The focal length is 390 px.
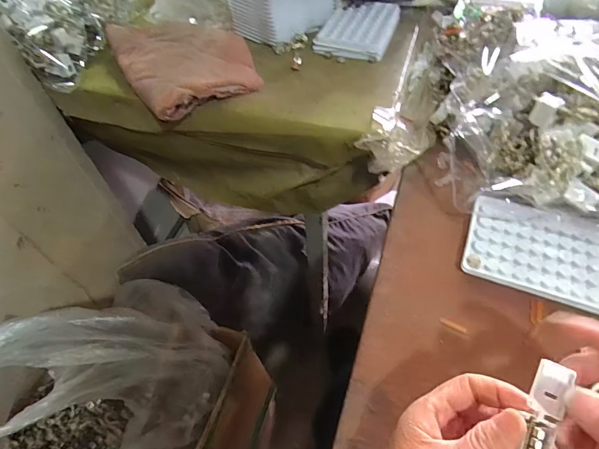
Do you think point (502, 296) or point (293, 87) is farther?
point (293, 87)

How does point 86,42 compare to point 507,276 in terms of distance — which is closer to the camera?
point 507,276

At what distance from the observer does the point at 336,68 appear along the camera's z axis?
506mm

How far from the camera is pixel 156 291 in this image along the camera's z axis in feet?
2.08

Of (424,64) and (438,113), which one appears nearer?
(438,113)

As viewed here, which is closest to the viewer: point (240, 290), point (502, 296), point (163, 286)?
point (502, 296)

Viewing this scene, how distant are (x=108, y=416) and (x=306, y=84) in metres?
0.52

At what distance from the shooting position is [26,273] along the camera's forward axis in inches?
20.83

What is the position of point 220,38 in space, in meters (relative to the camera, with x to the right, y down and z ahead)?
(-0.105, -0.246, 0.519)

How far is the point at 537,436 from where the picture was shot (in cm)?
20.6

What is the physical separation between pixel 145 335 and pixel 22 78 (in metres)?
0.35

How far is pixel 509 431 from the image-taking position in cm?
20.5

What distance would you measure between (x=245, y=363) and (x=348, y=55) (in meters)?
0.46

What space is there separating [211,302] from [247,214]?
0.40m

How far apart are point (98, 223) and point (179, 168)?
0.599ft

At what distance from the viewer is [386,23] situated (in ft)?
1.82

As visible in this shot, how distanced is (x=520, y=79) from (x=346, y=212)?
548 millimetres

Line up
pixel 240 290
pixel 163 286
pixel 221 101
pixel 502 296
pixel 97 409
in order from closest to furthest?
1. pixel 502 296
2. pixel 221 101
3. pixel 97 409
4. pixel 163 286
5. pixel 240 290

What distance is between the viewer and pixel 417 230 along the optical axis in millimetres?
388

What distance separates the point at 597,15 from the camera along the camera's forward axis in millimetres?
495

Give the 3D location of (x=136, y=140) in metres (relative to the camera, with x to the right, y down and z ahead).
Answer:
(-0.225, -0.115, 0.543)

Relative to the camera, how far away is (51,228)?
0.56 metres

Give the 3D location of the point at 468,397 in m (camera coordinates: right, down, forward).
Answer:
(0.102, 0.104, 0.237)
